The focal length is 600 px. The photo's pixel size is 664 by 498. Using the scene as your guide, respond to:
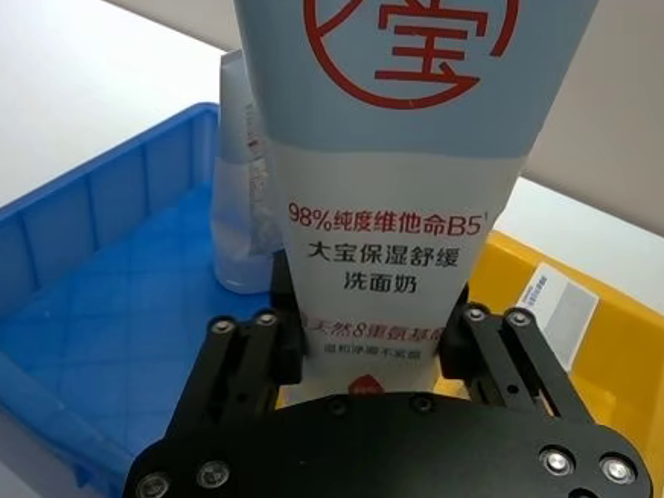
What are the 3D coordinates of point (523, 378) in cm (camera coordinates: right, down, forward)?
(4.6, 3.1, 14.5)

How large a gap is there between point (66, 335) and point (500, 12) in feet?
1.111

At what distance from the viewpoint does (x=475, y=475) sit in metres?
0.109

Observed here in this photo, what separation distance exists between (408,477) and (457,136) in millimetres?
62

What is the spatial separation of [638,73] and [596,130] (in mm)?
60

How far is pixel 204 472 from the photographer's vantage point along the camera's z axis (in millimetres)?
112

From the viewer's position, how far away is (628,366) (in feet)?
1.202

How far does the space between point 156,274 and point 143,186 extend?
6.4 centimetres

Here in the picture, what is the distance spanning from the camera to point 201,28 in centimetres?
64.4

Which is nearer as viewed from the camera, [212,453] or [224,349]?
[212,453]

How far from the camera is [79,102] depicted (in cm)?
53.3

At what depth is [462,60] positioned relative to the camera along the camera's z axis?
0.097 metres

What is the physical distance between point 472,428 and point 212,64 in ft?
1.856

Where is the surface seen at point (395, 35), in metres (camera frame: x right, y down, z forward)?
(0.010, -0.035, 0.095)

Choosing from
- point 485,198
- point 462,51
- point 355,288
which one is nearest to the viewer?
point 462,51

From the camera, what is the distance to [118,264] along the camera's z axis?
405 mm

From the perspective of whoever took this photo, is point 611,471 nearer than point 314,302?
Yes

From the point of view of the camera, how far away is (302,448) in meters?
0.116

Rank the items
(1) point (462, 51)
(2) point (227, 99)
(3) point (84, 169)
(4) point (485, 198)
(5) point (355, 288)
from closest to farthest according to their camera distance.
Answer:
(1) point (462, 51) → (4) point (485, 198) → (5) point (355, 288) → (2) point (227, 99) → (3) point (84, 169)

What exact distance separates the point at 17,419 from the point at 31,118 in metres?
0.331

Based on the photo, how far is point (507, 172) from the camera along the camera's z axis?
0.117 m

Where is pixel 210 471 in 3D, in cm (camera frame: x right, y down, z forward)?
(-2.2, 4.0, 11.3)

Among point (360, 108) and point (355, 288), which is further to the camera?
point (355, 288)
